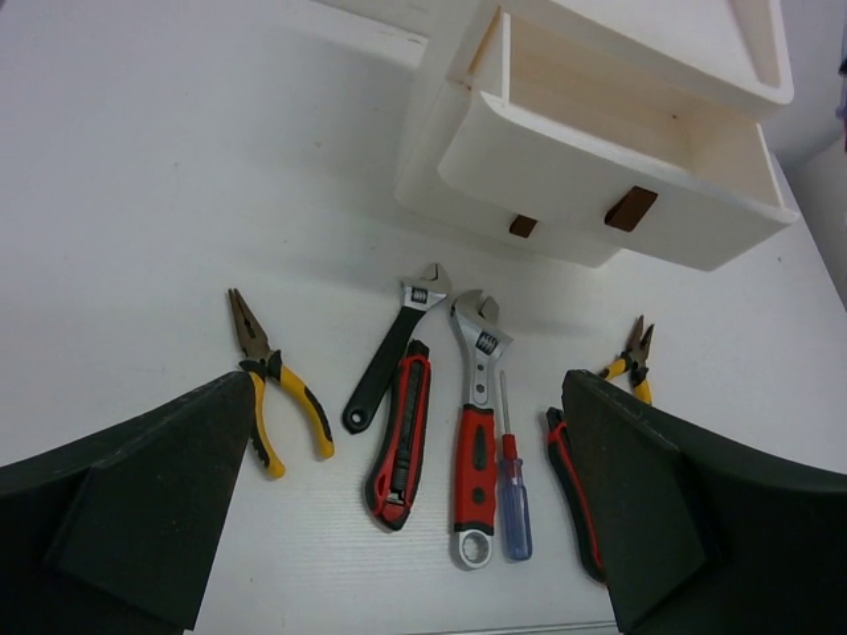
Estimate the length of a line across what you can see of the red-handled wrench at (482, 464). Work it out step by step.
Real span ~ 25.1 cm
Opposite edges: (481, 291), (484, 564)
Span in pixels = sqrt((484 - 481)**2 + (564 - 291)**2) = 273 px
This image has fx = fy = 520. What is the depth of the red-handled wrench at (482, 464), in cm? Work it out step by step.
Distance from the camera = focal length * real span / span in pixels = 520 * 25.1 / 273 = 47.8 cm
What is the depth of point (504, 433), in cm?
46.7
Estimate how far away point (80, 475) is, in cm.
7.7
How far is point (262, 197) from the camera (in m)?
0.490
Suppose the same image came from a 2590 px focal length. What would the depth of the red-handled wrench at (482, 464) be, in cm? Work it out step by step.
Distance from the camera = focal length * real span / span in pixels = 2590 * 25.1 / 273 = 238.1 cm
